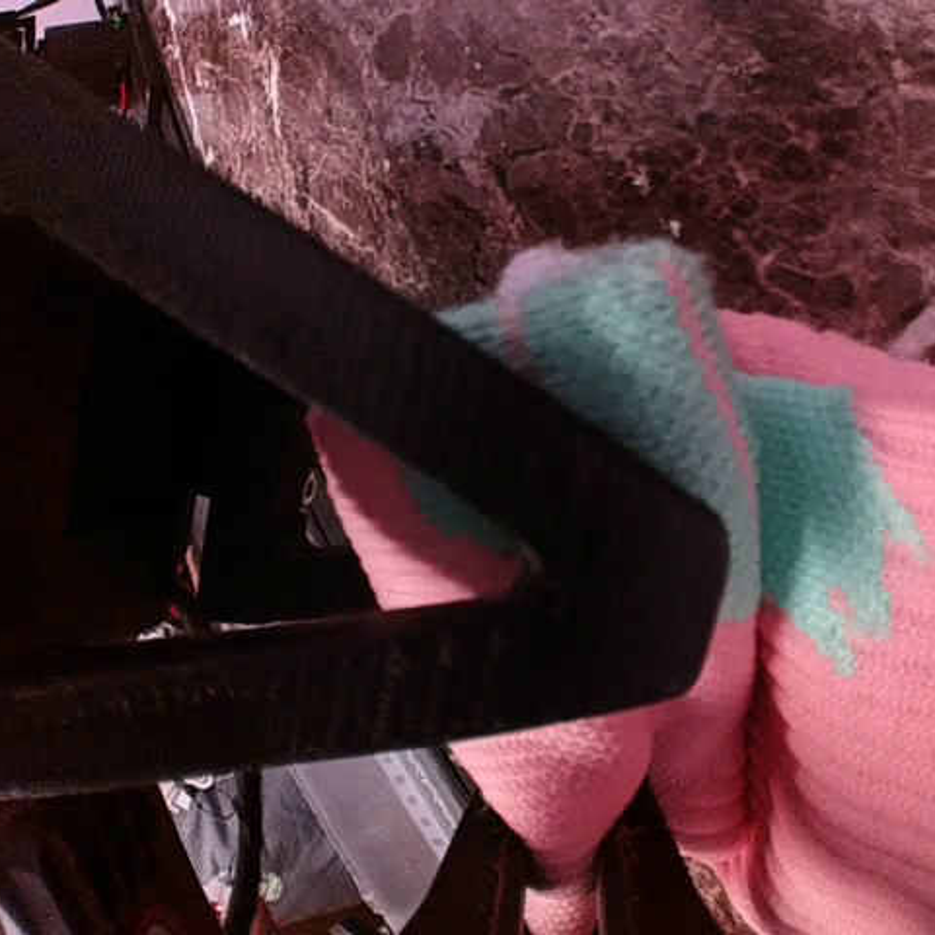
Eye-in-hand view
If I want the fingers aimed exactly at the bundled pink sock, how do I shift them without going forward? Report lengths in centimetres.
Move the gripper 4.1 centimetres right and 3.5 centimetres up.
